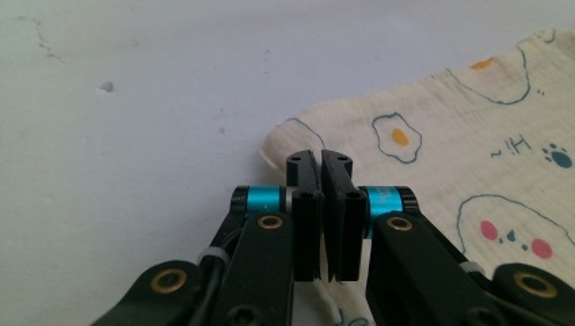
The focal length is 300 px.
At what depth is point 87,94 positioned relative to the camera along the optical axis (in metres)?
0.138

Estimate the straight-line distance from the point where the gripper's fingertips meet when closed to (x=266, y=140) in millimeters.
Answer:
34

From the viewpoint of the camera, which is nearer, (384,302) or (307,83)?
(384,302)

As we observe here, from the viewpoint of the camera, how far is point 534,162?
0.161 meters

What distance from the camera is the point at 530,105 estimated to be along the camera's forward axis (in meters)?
0.188

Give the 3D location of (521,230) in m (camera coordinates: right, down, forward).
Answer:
(0.109, 0.031, 0.136)

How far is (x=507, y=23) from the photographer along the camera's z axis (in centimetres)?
24.3

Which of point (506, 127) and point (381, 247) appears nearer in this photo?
point (381, 247)

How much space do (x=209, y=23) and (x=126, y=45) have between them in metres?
0.050

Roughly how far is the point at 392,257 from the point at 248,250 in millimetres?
30

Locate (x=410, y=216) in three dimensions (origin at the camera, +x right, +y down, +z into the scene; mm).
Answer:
(31, 13, 74)

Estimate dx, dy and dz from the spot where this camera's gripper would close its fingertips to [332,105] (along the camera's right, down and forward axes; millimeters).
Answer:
(15, -39, 45)

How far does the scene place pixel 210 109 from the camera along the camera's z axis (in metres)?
0.145

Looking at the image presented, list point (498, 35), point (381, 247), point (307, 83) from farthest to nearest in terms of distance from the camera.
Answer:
1. point (498, 35)
2. point (307, 83)
3. point (381, 247)

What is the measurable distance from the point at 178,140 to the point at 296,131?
53 mm

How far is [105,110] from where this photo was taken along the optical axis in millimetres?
135

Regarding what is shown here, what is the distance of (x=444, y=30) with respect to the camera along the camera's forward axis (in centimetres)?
22.0

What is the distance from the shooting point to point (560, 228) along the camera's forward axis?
140 mm

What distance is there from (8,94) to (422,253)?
0.176 m

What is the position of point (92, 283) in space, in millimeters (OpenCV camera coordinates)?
(-65, 40, 98)

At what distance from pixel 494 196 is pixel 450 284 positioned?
0.117m

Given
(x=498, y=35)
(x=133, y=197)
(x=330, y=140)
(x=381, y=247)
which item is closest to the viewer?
(x=381, y=247)

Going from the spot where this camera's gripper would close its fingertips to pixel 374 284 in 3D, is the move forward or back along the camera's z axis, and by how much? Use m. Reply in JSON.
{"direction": "back", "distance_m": 0.040}

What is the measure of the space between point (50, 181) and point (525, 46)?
314 millimetres

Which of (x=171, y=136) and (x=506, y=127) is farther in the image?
(x=506, y=127)

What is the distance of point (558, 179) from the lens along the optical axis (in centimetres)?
15.7

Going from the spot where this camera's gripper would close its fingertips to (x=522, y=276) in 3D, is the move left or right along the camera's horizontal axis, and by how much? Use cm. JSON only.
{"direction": "right", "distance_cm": 3.4}
